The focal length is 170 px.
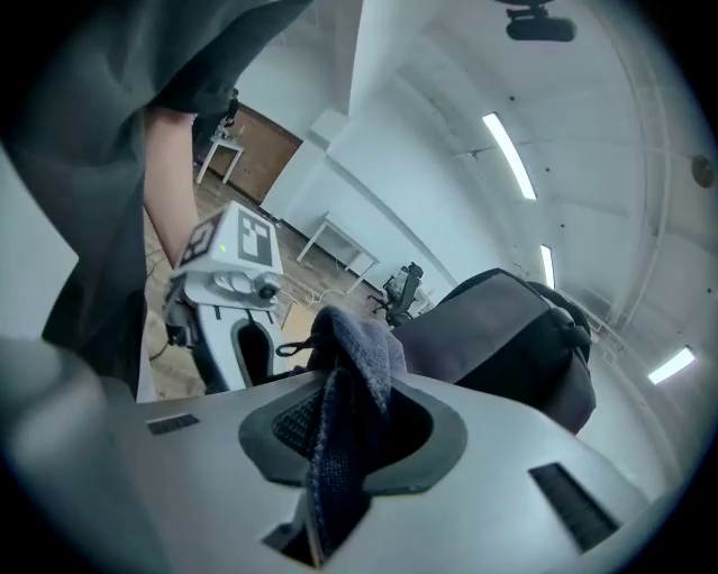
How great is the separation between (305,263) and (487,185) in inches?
142.95

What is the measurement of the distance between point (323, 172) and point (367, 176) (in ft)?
2.53

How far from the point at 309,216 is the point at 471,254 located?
3574 mm

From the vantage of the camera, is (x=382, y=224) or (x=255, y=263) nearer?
(x=255, y=263)

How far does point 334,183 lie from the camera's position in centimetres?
263.3

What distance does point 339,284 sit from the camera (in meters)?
2.82

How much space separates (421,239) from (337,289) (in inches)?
78.10

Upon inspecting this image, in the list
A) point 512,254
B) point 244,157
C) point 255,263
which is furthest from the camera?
point 512,254

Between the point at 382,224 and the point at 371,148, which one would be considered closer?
the point at 371,148

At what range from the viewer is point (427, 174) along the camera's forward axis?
8.529ft

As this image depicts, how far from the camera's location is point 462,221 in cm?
307.2

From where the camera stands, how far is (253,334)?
0.15 meters

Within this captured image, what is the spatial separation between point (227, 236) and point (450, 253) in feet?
13.07

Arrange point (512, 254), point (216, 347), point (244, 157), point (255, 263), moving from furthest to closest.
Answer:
point (512, 254) → point (244, 157) → point (255, 263) → point (216, 347)

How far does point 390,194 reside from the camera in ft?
9.14

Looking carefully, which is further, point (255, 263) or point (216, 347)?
point (255, 263)

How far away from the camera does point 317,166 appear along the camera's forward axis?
2.45m

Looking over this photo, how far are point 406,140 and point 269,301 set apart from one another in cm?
336.9

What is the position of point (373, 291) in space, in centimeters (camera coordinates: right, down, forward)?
(32.0, 9.9, 371.4)

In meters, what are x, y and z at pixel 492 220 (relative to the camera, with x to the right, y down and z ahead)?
(2.966, -1.458, 3.059)

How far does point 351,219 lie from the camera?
2.99 metres

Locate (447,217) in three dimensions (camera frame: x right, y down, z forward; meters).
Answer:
(1.771, -1.383, 3.022)

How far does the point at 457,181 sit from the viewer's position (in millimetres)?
2650
